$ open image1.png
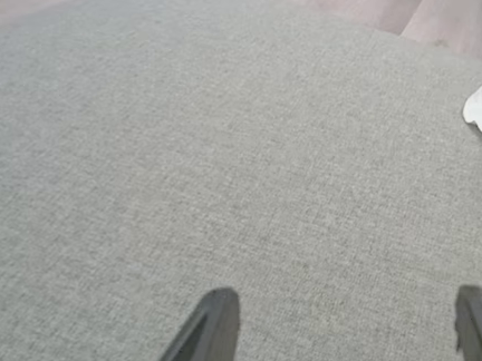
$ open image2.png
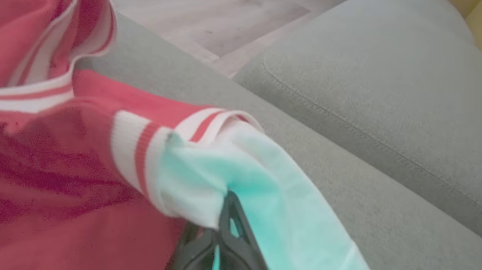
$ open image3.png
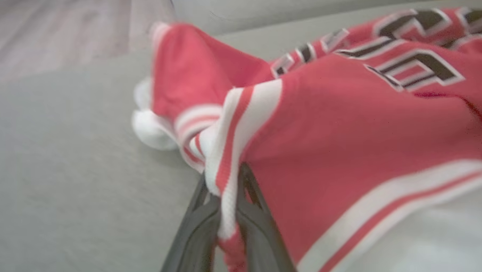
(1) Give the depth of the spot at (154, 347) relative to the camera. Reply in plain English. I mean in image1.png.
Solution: 194 mm.
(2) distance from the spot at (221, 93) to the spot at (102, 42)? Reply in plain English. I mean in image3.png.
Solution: Somewhere around 1436 mm.
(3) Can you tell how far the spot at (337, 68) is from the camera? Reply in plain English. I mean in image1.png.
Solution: Somewhere near 376 mm.
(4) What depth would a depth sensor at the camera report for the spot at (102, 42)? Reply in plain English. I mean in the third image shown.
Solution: That's 1314 mm.
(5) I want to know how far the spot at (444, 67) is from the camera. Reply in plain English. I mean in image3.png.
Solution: 164 mm or so.
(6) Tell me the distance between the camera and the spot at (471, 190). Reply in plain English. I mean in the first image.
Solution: The depth is 269 mm.
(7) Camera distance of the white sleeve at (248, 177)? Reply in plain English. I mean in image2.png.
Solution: Somewhere near 103 mm.
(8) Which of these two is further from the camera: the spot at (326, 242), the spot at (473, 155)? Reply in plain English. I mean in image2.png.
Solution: The spot at (473, 155), by depth.
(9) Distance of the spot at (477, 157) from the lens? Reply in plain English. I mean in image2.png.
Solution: Roughly 438 mm.
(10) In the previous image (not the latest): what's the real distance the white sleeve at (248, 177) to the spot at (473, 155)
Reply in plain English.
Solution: Around 469 mm, point to point.
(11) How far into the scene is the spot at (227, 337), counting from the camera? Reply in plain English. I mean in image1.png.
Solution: The depth is 95 mm.
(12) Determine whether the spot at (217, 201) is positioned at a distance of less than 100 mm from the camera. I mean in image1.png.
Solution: no
